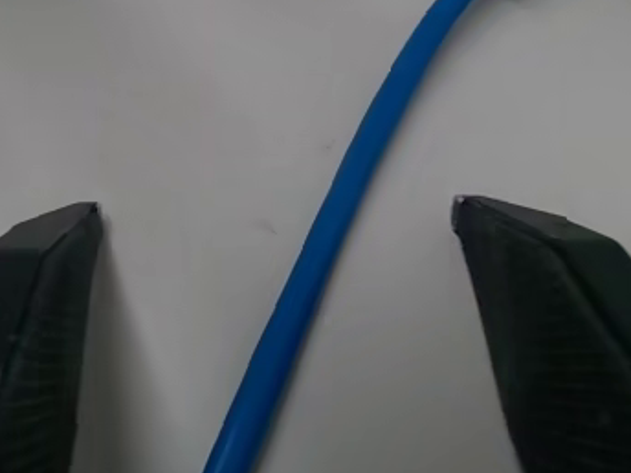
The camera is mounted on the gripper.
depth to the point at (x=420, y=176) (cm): 12
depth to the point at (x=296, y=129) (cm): 12
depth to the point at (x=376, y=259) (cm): 11
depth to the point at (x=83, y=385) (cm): 9
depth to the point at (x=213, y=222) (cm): 11
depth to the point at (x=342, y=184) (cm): 11
